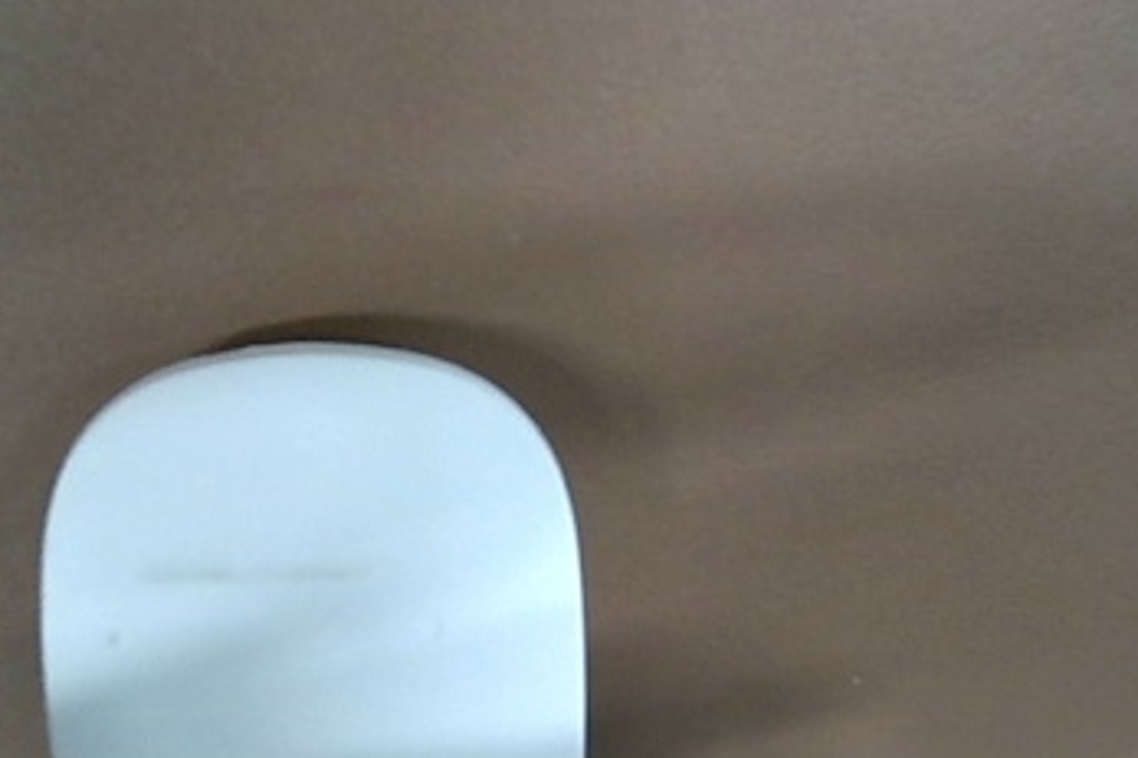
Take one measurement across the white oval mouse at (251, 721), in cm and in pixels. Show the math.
Real span ~ 5.9 cm
Endpoints: (50, 721), (585, 721)
Span in pixels = 585 - 50 = 535 px
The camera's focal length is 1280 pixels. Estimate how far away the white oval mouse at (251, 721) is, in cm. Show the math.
Distance = focal length * real span / span in pixels = 1280 * 5.9 / 535 = 14.1 cm
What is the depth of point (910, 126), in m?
0.135
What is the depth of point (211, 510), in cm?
13.3
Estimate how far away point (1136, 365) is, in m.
0.149
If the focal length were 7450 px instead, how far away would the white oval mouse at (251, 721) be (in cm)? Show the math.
Distance = focal length * real span / span in pixels = 7450 * 5.9 / 535 = 82.2 cm
